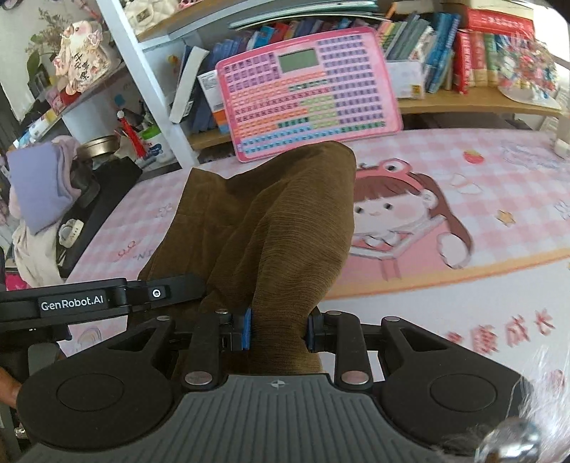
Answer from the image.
Locate the mat and estimate the distance from the camera (cm). (x=463, y=278), 20.7 cm
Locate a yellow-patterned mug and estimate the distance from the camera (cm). not in this picture
Can you tell how far the white shelf post is from the camera? 44.1 cm
What's the camera depth reading for the pink keyboard toy seen at (x=306, y=93)? 42.7 cm
